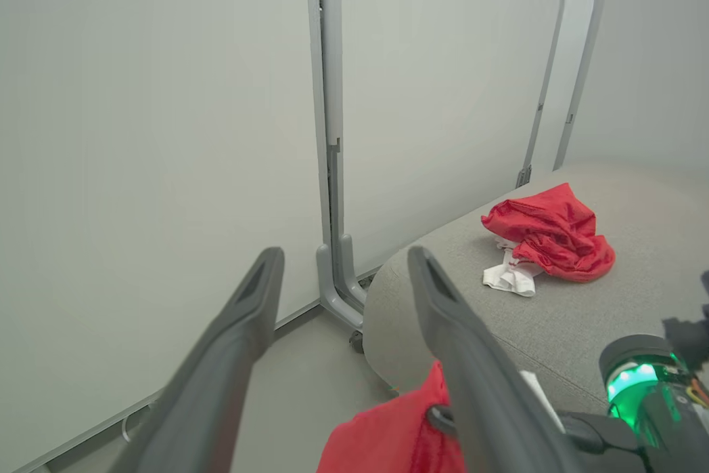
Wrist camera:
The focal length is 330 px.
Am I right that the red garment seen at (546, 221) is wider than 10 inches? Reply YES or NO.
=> NO
